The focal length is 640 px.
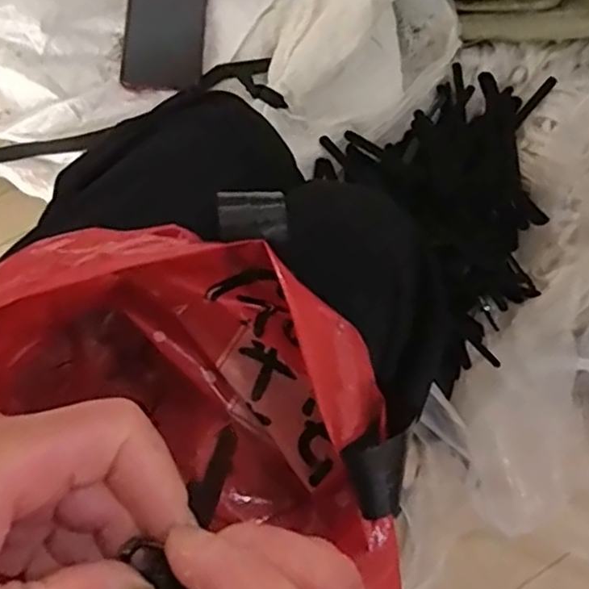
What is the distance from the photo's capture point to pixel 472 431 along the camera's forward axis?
25.11 inches

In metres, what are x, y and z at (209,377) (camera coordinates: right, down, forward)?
(-0.041, 0.040, 0.317)

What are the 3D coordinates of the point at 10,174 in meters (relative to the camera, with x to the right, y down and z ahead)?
(-0.270, -0.116, 0.617)

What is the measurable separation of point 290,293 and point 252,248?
0.024m

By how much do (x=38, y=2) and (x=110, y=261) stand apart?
1.487ft

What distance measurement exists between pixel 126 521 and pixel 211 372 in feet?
0.448

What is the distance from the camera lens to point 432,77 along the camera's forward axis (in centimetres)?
64.8

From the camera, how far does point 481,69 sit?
0.653m

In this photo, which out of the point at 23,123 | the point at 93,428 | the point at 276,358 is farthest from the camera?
the point at 23,123

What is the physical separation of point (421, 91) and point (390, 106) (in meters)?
0.037

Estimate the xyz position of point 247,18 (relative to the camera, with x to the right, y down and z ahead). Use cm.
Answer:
(-4.7, -27.5, 62.2)

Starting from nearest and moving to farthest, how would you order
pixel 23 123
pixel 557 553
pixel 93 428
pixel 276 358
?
1. pixel 93 428
2. pixel 276 358
3. pixel 23 123
4. pixel 557 553

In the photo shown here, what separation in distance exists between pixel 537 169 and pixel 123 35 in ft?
1.439

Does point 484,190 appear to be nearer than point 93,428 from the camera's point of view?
No

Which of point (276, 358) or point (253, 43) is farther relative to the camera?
point (253, 43)

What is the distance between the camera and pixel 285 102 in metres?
0.616

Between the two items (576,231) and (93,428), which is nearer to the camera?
(93,428)

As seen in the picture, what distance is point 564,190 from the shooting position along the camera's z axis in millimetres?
611

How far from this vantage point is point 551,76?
0.640 meters

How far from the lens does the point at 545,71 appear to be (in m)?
0.643

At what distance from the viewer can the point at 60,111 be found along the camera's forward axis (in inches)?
23.52

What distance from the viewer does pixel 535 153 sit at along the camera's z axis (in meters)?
0.635

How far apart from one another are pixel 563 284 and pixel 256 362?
1.326 ft
